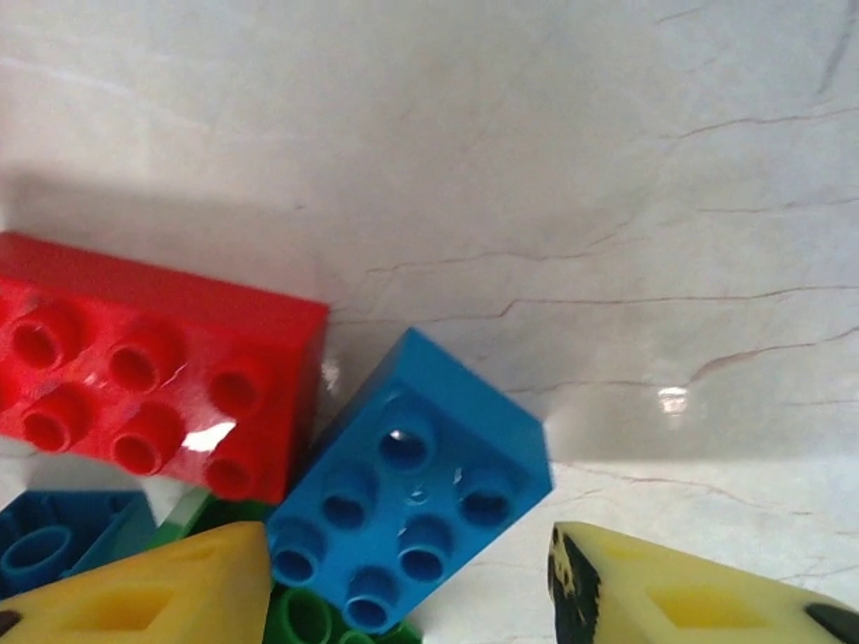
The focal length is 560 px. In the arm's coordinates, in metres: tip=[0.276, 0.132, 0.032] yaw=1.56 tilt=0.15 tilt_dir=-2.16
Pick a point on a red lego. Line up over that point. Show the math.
Red lego: at (146, 368)
Spot straight below the gripper: (408, 551)
Gap right in the image: about -0.040 m
Gap up in the image: about 0.033 m
Image right, in the arm's axes = (cos(yaw), sin(yaw)) = (cos(1.56), sin(1.56)) = (0.011, 1.000)
Image up, in the arm's axes = (-sin(yaw), cos(yaw)) = (-1.000, 0.011)
Move = gap right * image right + gap up * image up = -0.040 * (0.011, 1.000) + 0.033 * (-1.000, 0.011) = (-0.033, -0.040) m
Target = tip + move = (0.276, 0.132) + (-0.033, -0.040) = (0.243, 0.092) m
Length of the move = sqrt((-0.033)^2 + (-0.040)^2) = 0.052 m
Already lined up (within 0.02 m)? 0.052 >= 0.02, so no
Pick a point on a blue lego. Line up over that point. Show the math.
Blue lego: at (432, 460)
Spot straight below the gripper: (408, 551)
Gap right in the image: about 0.004 m
Gap up in the image: about 0.019 m
Image right, in the arm's axes = (cos(yaw), sin(yaw)) = (cos(1.56), sin(1.56)) = (0.011, 1.000)
Image up, in the arm's axes = (-sin(yaw), cos(yaw)) = (-1.000, 0.011)
Move = gap right * image right + gap up * image up = 0.004 * (0.011, 1.000) + 0.019 * (-1.000, 0.011) = (-0.019, 0.004) m
Target = tip + move = (0.276, 0.132) + (-0.019, 0.004) = (0.257, 0.136) m
Length of the move = sqrt((-0.019)^2 + 0.004^2) = 0.019 m
Already lined up (within 0.02 m)? 0.019 < 0.02, so yes
